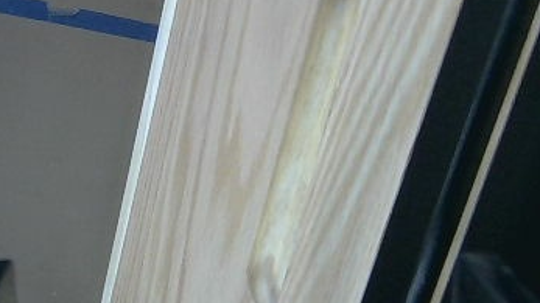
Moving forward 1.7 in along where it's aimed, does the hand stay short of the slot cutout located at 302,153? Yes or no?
Yes
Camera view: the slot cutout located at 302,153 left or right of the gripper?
Going by the photo, right.
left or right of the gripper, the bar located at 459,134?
Should be right.
